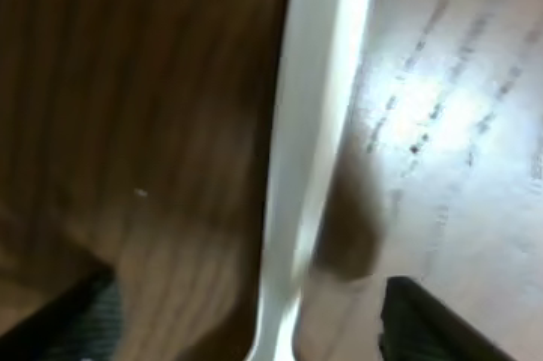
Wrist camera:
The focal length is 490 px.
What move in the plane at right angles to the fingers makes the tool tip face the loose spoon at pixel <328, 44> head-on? 1.2 centimetres right; 5.3 centimetres up
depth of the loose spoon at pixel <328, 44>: 7.3 centimetres
